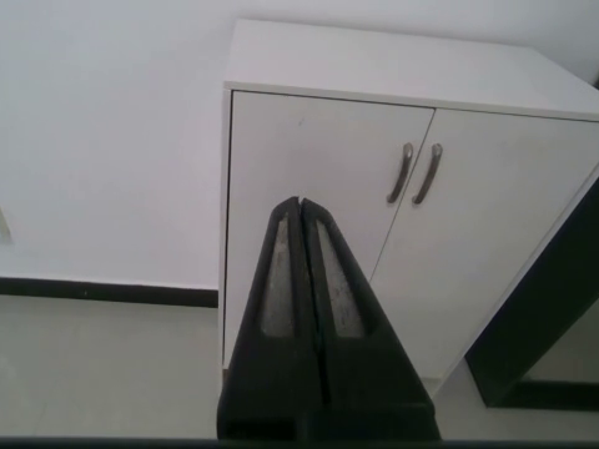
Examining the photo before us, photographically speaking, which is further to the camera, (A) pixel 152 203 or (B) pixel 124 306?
(B) pixel 124 306

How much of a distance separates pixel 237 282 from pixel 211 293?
0.446 metres

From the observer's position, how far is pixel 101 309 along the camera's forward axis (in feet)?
3.367

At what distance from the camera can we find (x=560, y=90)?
0.551 metres

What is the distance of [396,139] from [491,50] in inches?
11.69

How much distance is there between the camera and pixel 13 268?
3.154 ft

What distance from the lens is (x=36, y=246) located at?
91.9cm

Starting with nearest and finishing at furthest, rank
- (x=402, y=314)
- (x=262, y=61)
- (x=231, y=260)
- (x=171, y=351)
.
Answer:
(x=262, y=61), (x=231, y=260), (x=402, y=314), (x=171, y=351)

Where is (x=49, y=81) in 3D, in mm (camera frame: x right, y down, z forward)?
(-440, -251, 681)

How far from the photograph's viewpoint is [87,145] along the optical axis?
0.765 metres

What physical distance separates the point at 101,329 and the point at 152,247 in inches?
10.35

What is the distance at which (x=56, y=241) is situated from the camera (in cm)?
91.5

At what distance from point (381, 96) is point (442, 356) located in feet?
1.927

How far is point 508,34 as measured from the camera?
704 millimetres

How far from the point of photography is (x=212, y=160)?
782mm

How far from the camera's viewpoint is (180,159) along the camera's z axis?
0.797 meters

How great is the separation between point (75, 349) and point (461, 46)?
1.026 m

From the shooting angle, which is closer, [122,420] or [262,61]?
[262,61]

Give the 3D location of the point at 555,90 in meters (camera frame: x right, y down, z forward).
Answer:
(0.326, -0.171, 0.548)

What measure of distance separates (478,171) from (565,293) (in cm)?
40.0

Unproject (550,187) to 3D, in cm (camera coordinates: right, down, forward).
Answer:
(33.6, -4.9, 57.4)

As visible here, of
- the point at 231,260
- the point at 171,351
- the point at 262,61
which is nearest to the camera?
the point at 262,61

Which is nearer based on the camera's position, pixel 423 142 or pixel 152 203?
pixel 423 142
